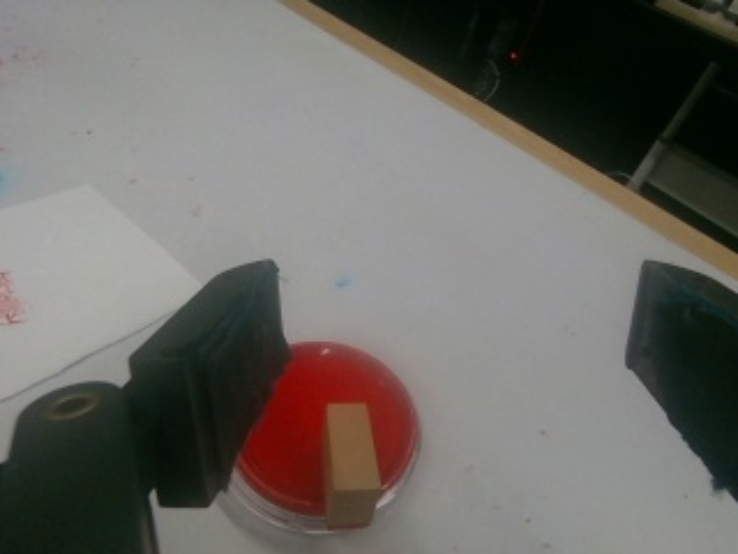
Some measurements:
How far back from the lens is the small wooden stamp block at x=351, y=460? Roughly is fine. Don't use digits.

One hundred sixty-four millimetres

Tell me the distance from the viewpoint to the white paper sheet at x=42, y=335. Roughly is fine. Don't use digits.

Two hundred twenty-one millimetres

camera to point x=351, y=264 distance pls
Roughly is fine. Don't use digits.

Two hundred ninety-five millimetres

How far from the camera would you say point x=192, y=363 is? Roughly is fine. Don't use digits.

Sixty-eight millimetres

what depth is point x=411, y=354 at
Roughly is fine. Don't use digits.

Two hundred fifty-six millimetres

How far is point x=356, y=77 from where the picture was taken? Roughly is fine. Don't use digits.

Four hundred ninety-six millimetres

